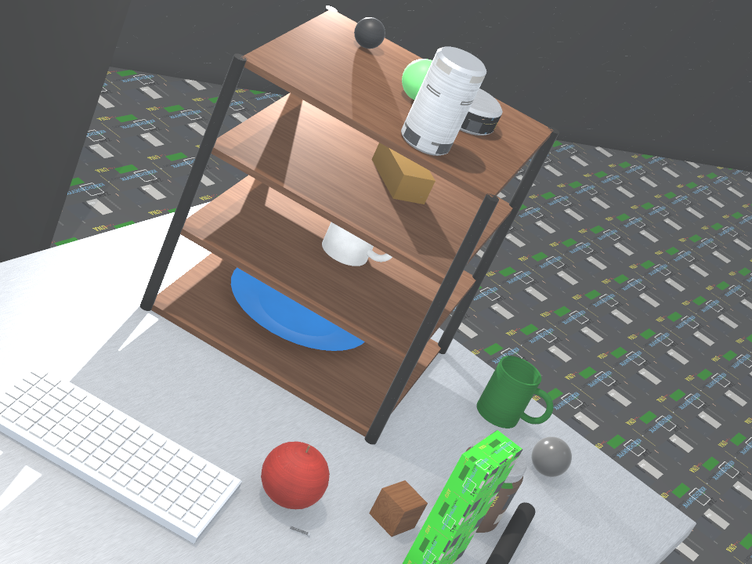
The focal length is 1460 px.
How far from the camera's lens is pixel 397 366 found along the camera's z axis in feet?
7.02

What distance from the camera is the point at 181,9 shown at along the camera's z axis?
176.75 inches

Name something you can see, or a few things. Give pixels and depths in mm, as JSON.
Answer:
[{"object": "keyboard", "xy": [114, 452], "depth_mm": 1738}, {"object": "mug", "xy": [512, 394], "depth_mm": 2099}]

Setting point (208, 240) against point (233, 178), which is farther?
point (233, 178)

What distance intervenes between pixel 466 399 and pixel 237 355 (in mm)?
363

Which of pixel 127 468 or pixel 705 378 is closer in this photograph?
pixel 127 468

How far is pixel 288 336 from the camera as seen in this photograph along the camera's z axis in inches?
81.39

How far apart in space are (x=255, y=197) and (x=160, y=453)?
19.15 inches

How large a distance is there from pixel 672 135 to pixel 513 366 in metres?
3.70

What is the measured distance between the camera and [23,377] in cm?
178.0

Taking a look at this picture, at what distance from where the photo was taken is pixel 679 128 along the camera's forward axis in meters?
5.65

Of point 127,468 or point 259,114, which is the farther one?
point 259,114

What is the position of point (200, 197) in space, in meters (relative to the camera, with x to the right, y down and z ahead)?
(-0.488, -0.237, 4.077)

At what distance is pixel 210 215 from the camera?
2020mm

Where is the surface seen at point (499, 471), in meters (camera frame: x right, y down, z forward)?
(0.146, 0.225, 1.731)

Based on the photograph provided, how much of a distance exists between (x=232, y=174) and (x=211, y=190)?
0.15m

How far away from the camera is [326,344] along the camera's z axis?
2.09m

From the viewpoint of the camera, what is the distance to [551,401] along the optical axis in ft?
6.92
